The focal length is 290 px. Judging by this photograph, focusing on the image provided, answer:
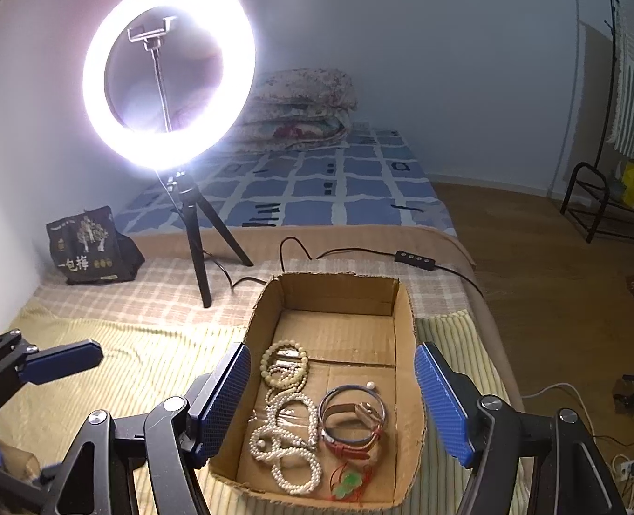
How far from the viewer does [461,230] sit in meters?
1.166

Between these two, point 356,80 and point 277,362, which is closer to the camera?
point 277,362

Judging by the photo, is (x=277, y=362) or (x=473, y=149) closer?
(x=277, y=362)

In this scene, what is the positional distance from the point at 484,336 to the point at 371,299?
0.582 feet

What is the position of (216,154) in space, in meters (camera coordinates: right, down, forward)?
(-0.420, -0.431, 1.093)

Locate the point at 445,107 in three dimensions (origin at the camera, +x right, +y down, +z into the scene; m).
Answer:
(0.692, -0.839, 1.310)

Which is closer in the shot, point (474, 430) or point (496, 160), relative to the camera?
point (474, 430)

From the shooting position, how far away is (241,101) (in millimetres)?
291

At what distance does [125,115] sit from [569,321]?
128.1 centimetres

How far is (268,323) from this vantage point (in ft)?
1.129

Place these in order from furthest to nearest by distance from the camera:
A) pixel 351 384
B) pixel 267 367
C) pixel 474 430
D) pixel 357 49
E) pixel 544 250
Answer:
pixel 357 49 → pixel 544 250 → pixel 267 367 → pixel 351 384 → pixel 474 430

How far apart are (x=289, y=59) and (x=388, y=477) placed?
165.1cm

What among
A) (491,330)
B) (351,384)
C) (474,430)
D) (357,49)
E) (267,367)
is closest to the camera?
(474,430)

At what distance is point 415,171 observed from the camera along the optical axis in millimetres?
883

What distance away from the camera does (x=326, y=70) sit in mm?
916

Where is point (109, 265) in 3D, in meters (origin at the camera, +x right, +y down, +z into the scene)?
(-0.404, 0.009, 0.452)

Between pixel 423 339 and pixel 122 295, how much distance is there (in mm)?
510

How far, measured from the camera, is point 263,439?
0.244 metres

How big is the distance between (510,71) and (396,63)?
26.55 inches

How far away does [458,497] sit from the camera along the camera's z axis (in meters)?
0.178

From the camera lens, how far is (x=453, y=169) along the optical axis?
4.988ft

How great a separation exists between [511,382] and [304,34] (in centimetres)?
161.9

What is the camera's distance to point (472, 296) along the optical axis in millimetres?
405
